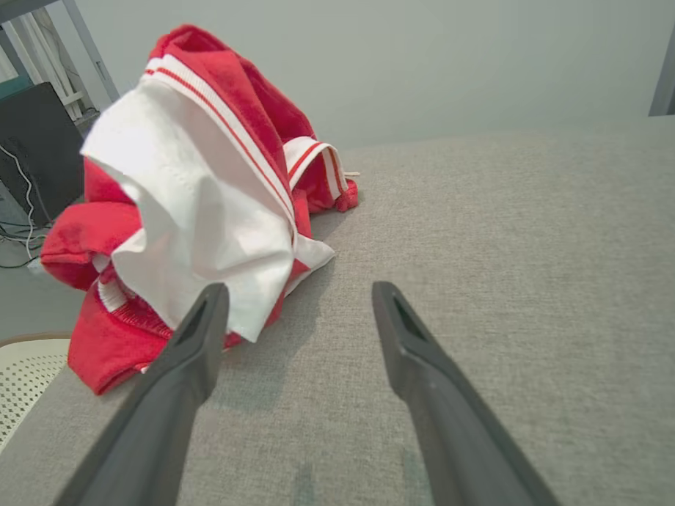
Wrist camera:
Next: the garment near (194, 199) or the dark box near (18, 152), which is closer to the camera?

the garment

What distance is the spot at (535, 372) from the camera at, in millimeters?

169 mm

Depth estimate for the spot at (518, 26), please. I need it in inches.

22 in

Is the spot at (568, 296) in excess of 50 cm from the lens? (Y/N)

N

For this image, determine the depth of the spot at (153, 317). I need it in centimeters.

21 cm

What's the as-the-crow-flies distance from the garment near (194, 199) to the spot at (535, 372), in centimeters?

17 cm

